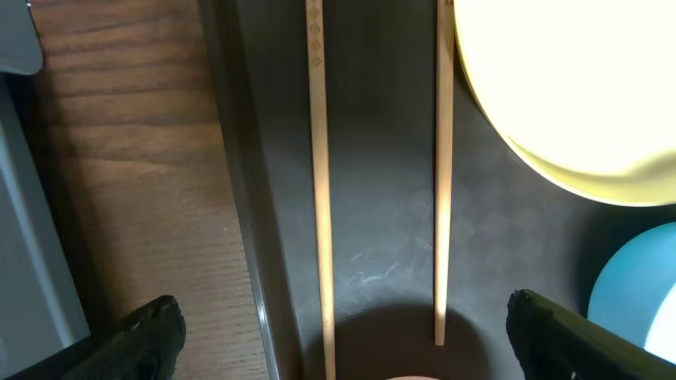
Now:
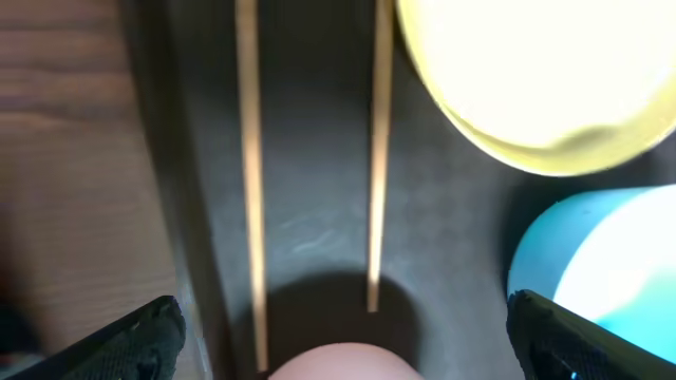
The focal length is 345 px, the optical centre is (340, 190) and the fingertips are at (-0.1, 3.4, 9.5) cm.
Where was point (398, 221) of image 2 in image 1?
[464, 254]
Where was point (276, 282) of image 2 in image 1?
[343, 312]
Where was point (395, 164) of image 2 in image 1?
[461, 196]
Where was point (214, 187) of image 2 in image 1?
[288, 223]
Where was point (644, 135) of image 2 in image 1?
out of view
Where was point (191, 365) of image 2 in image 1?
out of view
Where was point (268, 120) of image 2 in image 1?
[335, 162]
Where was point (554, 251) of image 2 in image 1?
[638, 285]
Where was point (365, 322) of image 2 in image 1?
[433, 356]
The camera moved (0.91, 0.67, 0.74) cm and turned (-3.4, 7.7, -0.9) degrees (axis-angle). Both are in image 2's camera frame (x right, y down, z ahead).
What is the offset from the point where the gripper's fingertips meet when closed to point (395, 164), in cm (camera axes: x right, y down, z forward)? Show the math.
Same point in image 1: (461, 196)
Lens distortion: small
Without the rotation = (461, 196) rotated by (3.4, -7.7, 0.9) degrees = (411, 177)
Parallax in x = 411 - 395 = 16 px
Pixels from centre = 411 - 340 = 71 px
Depth = (focal length × move right - pixels from centre × move ahead) / parallax = (345 × 0.91 - 71 × 0.74) / 16 = (313.95 - 52.54) / 16 = 261.41 / 16 = 16.3 cm
Right of the camera = (x - centre x) × depth / focal length = (395 - 340) × 16.3 / 345 = 2.6 cm
Down from the camera = (y - centre y) × depth / focal length = (164 - 190) × 16.3 / 345 = -1.2 cm
Offset = (right, down, depth) - fingertips = (2.6, -1.2, 16.3) - (-0.1, 3.4, 9.5) = (2.7, -4.6, 6.8) cm
Between the fingers? no
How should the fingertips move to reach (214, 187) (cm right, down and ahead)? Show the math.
Same point in image 1: (288, 223)
Lens distortion: small
Without the rotation = (288, 223) rotated by (3.4, -7.7, 0.9) degrees = (239, 202)
Parallax in x = 239 - 214 = 25 px
Pixels from centre = 239 - 340 = -101 px
Depth = (focal length × move right - pixels from centre × move ahead) / parallax = (345 × 0.91 - (-101) × 0.74) / 25 = (313.95 - (-74.74)) / 25 = 388.69 / 25 = 15.5 cm
Right of the camera = (x - centre x) × depth / focal length = (214 - 340) × 15.5 / 345 = -5.7 cm
Down from the camera = (y - centre y) × depth / focal length = (187 - 190) × 15.5 / 345 = -0.1 cm
Offset = (right, down, depth) - fingertips = (-5.7, -0.1, 15.5) - (-0.1, 3.4, 9.5) = (-5.6, -3.5, 6.0) cm
Between the fingers? no
